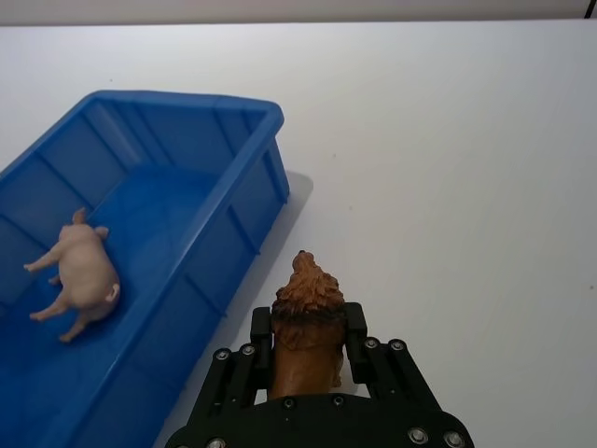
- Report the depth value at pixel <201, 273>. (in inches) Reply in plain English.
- The distance between the lens and pixel <201, 273> is 7.7 in.
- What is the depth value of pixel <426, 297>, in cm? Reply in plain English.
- Measured from the camera, pixel <426, 297> is 21.2 cm away.
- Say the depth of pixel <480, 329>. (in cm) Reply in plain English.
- Looking through the camera, pixel <480, 329> is about 19.5 cm away.
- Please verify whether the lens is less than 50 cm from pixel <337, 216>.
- Yep.
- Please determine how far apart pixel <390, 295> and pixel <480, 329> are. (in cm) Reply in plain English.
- Taking depth into account, pixel <390, 295> and pixel <480, 329> are 5.0 cm apart.
